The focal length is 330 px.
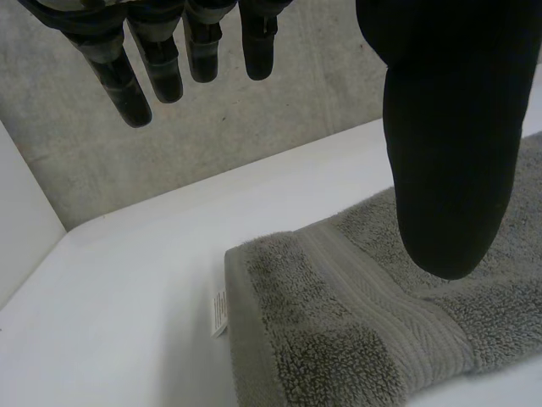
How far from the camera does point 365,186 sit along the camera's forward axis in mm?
423

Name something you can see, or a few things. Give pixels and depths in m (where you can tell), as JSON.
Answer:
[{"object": "towel", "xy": [356, 322]}, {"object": "small white label", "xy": [218, 309], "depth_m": 0.280}]

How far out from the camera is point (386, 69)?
0.688m

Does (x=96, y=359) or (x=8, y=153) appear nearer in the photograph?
(x=96, y=359)

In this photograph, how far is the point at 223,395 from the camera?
0.205 m

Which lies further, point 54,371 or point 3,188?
point 3,188

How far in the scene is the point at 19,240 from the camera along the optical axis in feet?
1.578

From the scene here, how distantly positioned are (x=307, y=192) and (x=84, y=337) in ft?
0.997

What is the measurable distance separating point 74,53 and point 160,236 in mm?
357

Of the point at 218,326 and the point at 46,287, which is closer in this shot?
the point at 218,326

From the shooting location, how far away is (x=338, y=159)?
55.0 centimetres

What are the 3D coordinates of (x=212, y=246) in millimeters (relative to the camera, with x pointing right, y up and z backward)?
(-70, -47, -392)

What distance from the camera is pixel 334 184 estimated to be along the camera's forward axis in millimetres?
461

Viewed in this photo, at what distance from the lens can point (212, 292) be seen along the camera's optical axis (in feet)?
1.008

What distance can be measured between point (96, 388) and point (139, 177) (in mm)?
463

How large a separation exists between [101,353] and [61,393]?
3.6 centimetres

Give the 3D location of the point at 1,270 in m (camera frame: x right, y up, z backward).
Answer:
(-0.349, -0.083, -0.425)

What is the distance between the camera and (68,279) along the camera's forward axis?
1.381 feet
